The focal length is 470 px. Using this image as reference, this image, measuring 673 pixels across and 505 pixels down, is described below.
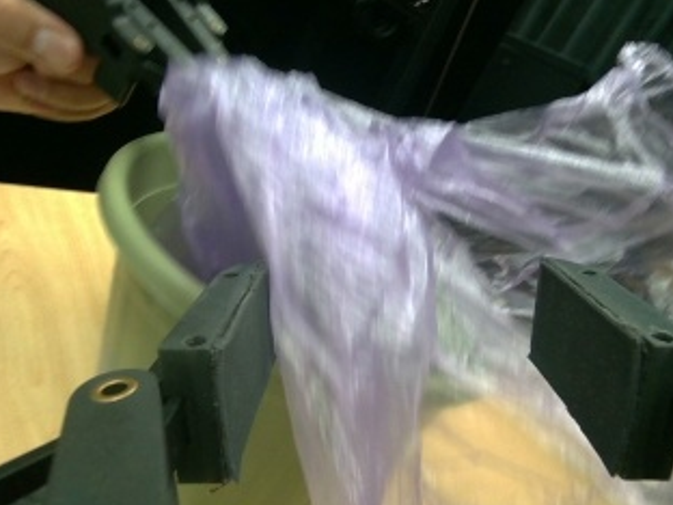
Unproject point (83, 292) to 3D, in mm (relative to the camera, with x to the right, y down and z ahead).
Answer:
(-217, 34, 413)

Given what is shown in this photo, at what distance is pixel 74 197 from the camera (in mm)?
533

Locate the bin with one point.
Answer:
(136, 255)

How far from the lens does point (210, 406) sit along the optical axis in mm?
67

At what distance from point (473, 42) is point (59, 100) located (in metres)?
1.557

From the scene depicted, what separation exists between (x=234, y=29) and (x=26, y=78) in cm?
121.0

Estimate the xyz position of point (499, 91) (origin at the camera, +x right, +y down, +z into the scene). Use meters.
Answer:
(0.558, -0.549, 1.573)

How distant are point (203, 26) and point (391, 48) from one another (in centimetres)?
142.8

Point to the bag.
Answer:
(359, 352)

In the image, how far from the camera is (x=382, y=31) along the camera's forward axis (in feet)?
4.831

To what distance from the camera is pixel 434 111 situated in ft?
5.381

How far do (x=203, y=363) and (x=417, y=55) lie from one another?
1595mm

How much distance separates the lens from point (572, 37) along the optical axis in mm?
1971

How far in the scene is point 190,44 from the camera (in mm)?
221

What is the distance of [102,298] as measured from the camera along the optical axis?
0.418 m

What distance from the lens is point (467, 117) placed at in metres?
1.653

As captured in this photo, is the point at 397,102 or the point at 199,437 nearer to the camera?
the point at 199,437

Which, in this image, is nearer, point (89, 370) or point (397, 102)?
point (89, 370)
